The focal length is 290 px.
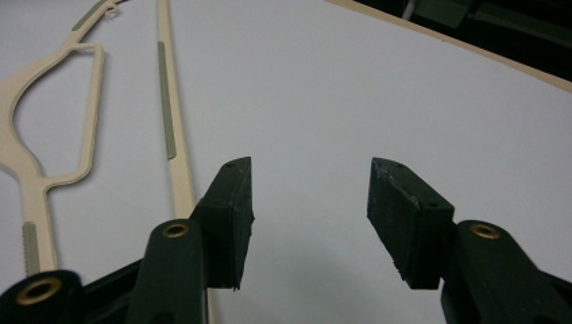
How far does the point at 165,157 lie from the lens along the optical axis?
0.652ft

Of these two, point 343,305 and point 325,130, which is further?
point 325,130

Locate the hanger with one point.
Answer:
[92,108]

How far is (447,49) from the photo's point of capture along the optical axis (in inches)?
14.73

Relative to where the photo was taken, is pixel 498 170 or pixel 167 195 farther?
pixel 498 170

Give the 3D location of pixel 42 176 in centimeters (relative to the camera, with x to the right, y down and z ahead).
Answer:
(-14.8, 0.9, 17.8)

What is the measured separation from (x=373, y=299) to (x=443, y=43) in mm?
362

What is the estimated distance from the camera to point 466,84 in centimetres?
31.7

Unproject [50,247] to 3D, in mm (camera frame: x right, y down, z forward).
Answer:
(-120, 44, 149)

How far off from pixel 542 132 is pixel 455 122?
0.088m

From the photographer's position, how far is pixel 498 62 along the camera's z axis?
1.251ft

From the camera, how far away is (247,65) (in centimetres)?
28.7

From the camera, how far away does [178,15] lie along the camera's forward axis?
34.1 cm

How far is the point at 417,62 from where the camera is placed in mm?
337

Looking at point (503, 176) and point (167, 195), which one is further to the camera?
point (503, 176)

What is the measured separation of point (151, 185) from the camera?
0.182 meters

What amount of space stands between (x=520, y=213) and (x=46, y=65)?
0.387m

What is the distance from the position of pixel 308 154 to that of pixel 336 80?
0.360 feet
